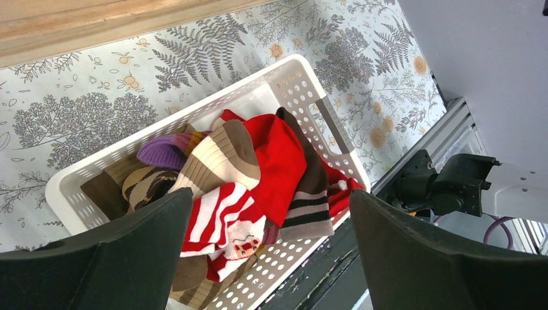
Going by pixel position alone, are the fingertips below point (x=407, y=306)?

no

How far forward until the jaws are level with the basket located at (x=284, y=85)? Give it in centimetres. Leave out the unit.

23.9

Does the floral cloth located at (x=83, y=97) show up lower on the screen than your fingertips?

no

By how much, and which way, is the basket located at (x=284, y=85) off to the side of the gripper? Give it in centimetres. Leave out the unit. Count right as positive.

1.4

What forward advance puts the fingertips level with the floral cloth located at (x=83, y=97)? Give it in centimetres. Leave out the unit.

16.1

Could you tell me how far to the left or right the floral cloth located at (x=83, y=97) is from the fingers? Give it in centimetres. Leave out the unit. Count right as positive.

-20.8

